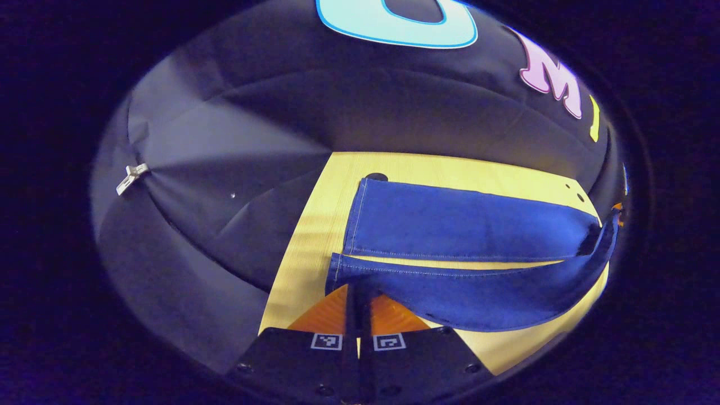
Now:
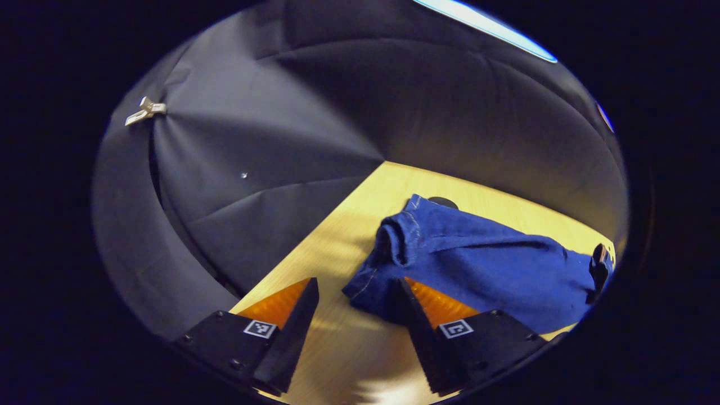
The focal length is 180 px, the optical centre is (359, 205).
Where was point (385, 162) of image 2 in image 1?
[332, 153]
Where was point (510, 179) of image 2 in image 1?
[431, 145]
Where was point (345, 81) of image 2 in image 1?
[284, 106]
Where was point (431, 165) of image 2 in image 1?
[366, 148]
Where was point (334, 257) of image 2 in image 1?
[320, 229]
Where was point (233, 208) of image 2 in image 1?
[232, 222]
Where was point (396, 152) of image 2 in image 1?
[338, 143]
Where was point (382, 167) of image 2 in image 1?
[331, 158]
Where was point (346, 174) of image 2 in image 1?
[306, 170]
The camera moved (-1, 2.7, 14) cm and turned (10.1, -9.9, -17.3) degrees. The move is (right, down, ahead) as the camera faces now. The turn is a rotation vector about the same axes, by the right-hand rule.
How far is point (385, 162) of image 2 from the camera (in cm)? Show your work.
In image 1: (332, 153)
Lens distortion: too large to triangulate
Depth by eye ≈ 41.2 cm
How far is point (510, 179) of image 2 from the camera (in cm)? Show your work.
In image 1: (431, 145)
Lens distortion: too large to triangulate
Depth by eye ≈ 27.5 cm
